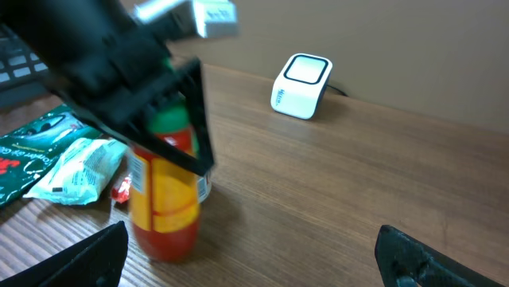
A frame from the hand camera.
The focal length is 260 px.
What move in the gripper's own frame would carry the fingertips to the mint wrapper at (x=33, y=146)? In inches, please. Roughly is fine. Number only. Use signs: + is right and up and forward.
[-12, -3, 10]
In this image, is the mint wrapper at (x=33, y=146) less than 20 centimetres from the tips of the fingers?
No
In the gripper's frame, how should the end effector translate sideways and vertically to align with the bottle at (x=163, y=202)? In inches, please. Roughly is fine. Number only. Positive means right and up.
[-3, -2]
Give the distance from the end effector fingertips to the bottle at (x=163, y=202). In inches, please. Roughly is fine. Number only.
5
